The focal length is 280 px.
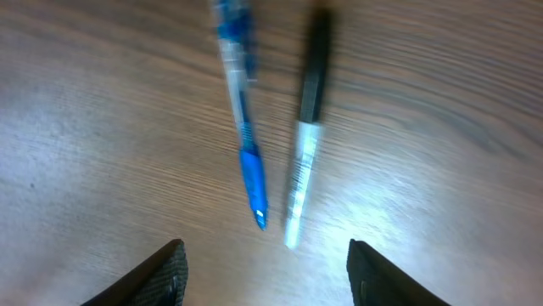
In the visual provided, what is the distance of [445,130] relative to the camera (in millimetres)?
143

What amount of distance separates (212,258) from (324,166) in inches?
4.29

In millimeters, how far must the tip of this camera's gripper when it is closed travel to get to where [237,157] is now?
77

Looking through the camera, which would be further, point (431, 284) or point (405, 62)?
point (431, 284)

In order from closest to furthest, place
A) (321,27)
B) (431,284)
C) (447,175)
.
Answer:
(321,27) → (447,175) → (431,284)

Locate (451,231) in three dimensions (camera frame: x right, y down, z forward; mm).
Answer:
(113, 49, 168)

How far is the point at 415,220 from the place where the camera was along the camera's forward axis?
0.550ft

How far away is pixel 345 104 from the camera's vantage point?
0.143 m

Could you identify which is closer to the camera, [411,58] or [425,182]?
[411,58]

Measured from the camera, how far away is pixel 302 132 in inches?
5.80

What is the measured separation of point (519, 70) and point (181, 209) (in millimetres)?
200

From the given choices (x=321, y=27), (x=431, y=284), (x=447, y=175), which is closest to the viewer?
(x=321, y=27)

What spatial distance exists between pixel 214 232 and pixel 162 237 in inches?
1.57

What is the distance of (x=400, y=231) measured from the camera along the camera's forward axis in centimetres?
17.2

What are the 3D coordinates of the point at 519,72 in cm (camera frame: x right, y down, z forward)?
(11.7, -3.7, 12.8)

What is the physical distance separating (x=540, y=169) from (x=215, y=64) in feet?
0.594

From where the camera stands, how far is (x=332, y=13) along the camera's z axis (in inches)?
4.96

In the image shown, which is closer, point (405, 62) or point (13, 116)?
point (405, 62)

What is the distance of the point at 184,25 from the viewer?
135 mm

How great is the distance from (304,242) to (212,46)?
133 mm

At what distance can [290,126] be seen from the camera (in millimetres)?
151

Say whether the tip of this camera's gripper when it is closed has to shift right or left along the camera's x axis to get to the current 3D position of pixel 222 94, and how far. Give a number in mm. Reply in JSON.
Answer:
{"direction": "left", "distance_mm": 25}

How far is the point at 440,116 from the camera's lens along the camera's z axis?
140 mm

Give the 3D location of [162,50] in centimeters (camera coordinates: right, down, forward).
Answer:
(-5.5, -5.2, 14.1)

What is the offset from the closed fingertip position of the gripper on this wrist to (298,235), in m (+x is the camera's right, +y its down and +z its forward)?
(0.019, 0.020, 0.087)

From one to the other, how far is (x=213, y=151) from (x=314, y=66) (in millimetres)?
74

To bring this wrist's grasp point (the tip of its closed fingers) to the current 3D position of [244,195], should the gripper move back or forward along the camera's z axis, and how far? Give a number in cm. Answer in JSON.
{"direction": "forward", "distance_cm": 7.9}
